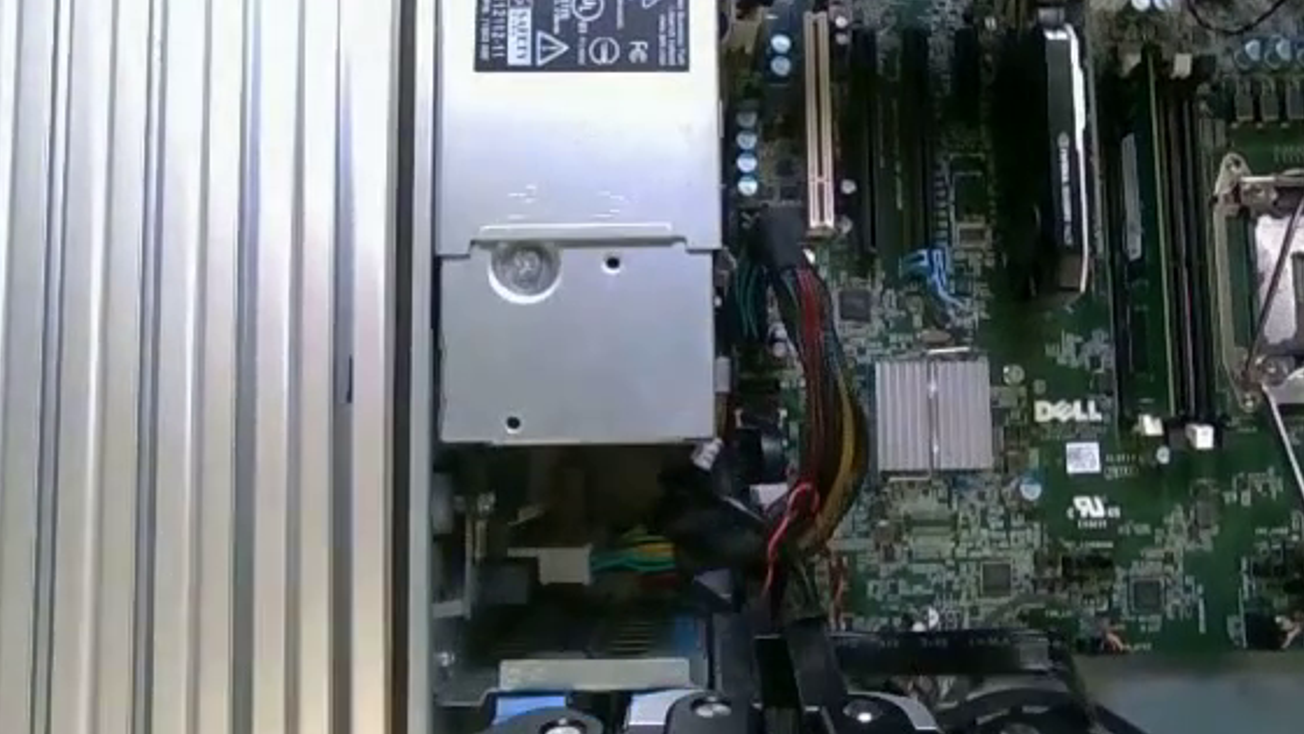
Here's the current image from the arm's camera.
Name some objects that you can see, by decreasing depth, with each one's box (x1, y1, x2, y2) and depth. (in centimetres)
- corrugated metal panel: [876, 357, 994, 473], 34.9 cm
- multicolored cable bundle: [743, 259, 869, 617], 28.7 cm
- multicolored cable bundle: [591, 529, 675, 576], 28.6 cm

